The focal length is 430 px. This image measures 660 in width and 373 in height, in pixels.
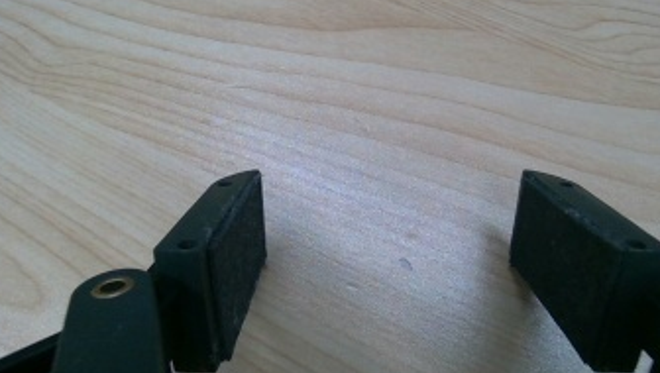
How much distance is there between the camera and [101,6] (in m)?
0.160

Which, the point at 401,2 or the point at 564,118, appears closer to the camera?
the point at 564,118

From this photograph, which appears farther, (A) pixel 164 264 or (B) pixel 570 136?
(B) pixel 570 136

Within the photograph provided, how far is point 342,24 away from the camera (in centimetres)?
14.9

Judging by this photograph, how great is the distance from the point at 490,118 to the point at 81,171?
12.2 cm

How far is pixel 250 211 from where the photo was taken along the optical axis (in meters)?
0.087

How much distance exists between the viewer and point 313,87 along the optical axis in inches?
5.40

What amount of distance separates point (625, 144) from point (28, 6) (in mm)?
209

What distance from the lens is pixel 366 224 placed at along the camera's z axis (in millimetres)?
114

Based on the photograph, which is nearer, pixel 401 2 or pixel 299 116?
pixel 299 116

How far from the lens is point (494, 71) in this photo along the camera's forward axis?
135 millimetres

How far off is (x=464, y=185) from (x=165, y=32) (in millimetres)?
115

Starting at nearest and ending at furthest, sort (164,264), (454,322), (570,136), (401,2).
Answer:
1. (164,264)
2. (454,322)
3. (570,136)
4. (401,2)

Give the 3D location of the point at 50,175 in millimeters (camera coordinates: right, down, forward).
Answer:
(-81, -3, 128)

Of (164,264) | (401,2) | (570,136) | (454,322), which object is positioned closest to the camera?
(164,264)

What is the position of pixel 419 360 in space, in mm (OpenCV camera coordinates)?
(21, 40, 98)

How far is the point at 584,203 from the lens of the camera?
0.076 m

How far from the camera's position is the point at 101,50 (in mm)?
150

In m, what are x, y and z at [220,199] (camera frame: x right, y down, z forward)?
(-0.020, 0.002, 0.082)

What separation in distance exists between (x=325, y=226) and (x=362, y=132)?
0.105ft

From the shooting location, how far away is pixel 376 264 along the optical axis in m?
0.109

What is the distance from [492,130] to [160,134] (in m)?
0.100

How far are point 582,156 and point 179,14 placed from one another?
0.468 feet
